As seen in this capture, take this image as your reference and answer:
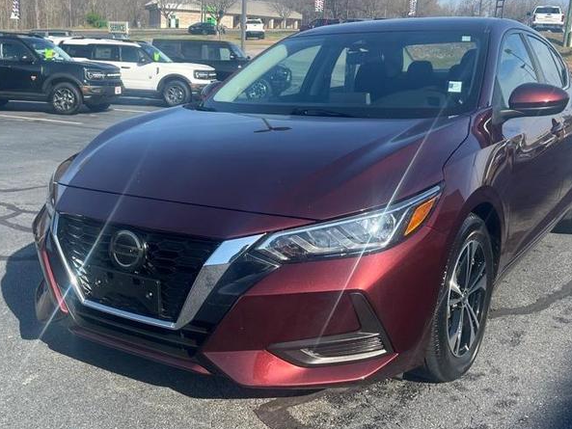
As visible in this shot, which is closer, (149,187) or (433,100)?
(149,187)

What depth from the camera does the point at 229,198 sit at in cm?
268

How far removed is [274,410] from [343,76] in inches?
84.5

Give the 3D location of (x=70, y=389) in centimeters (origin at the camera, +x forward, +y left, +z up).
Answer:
(315, 103, -84)

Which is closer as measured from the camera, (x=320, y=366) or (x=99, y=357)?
(x=320, y=366)

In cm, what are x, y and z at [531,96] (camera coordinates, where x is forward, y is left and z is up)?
(362, -131, 63)

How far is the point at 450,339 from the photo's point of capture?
3.18 meters

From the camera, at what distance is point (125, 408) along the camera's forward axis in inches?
118

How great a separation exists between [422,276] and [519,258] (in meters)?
1.61

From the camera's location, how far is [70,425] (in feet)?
9.44

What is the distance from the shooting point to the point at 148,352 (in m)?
2.77

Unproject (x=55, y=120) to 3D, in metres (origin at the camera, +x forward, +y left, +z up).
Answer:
(14.07, 5.00, 2.03)

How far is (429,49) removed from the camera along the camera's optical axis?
4064 mm

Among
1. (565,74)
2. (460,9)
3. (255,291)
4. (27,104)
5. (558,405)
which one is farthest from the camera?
(460,9)

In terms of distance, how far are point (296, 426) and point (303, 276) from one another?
82cm

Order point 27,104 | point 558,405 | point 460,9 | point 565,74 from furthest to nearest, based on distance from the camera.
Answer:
point 460,9 → point 27,104 → point 565,74 → point 558,405

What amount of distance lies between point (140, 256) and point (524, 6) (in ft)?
242

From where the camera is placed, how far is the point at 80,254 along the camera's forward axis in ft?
9.59

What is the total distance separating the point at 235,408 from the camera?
3.07 m

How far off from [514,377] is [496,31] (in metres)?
2.07

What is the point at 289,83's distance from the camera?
4.33 metres

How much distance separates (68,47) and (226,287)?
17.6 m
